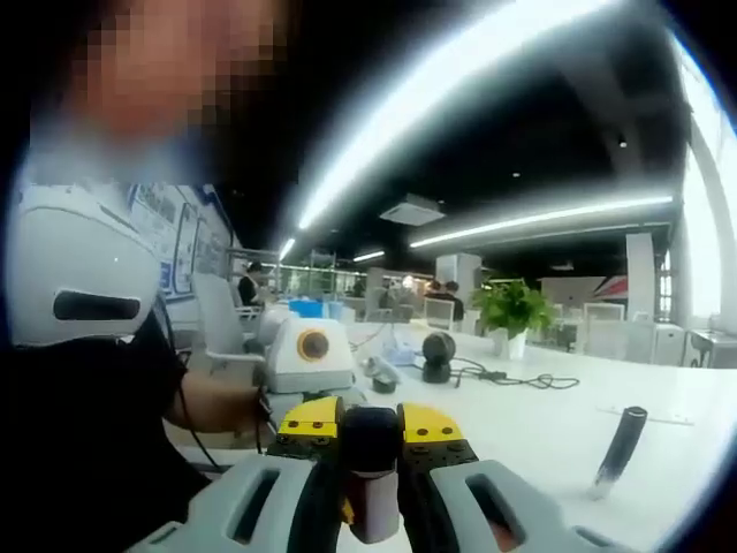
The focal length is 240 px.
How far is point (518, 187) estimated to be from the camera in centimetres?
277.2

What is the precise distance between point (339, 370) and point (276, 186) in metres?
3.959

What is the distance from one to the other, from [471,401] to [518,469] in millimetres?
259

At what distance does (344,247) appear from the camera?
572.1 centimetres

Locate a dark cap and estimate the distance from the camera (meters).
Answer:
[371, 440], 0.083 meters

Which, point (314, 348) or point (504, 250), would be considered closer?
point (314, 348)

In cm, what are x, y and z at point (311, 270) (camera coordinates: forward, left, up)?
(534.4, 152.6, 31.2)

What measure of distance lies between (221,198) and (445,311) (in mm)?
4061

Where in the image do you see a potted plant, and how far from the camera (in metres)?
[510,309], 0.796 metres

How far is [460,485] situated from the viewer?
4.5 cm

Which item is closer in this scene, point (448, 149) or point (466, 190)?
point (448, 149)

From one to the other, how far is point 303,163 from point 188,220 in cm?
166.3

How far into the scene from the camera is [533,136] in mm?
1783

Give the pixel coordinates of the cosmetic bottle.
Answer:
[372, 507]

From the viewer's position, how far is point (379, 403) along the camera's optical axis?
47.5cm

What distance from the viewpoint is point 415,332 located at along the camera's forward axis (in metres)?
1.440

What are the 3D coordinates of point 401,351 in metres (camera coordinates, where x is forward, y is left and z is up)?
(0.776, -0.072, -0.223)

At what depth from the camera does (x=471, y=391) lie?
0.542m

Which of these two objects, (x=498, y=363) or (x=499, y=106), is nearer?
(x=498, y=363)

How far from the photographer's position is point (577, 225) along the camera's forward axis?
3.179 m
